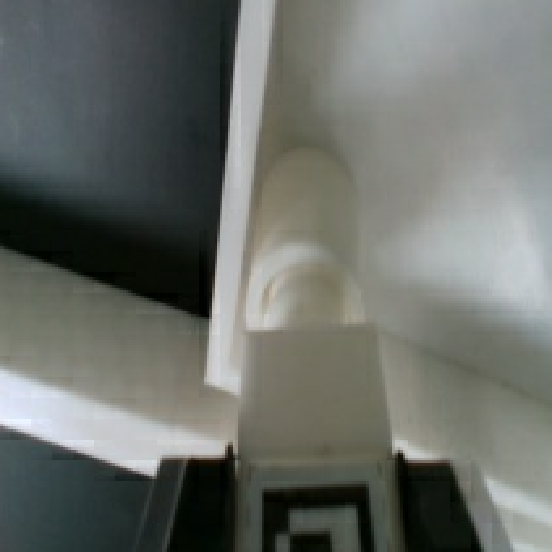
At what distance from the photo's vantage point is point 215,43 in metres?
0.12

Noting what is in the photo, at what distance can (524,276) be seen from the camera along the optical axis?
0.14m

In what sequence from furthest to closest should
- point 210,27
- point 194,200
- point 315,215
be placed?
point 194,200
point 210,27
point 315,215

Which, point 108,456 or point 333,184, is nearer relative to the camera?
point 333,184

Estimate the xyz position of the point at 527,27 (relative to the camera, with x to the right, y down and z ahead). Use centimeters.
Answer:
(6.6, -3.7, 10.6)

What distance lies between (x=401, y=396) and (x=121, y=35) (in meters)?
0.10

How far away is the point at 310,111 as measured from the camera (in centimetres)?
11.1

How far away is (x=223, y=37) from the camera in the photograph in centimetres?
11.7

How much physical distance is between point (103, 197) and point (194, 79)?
0.05 meters

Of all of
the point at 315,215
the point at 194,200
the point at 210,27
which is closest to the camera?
the point at 315,215

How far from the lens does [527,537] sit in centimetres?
15.2

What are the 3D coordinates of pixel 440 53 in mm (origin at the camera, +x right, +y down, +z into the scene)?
(45, -34, 112)

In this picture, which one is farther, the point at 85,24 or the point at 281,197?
the point at 85,24

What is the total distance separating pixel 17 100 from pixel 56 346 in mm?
48

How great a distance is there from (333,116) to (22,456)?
202 millimetres

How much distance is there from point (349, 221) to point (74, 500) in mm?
204

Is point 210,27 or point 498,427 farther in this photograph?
point 498,427

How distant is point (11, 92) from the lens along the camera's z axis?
0.14 m

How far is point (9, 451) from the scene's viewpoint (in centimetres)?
22.3

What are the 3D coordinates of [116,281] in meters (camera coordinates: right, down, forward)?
(-0.062, 0.001, 0.162)

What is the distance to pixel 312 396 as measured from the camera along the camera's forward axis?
3.01 inches

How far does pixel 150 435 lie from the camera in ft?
0.48

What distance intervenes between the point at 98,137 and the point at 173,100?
29 mm
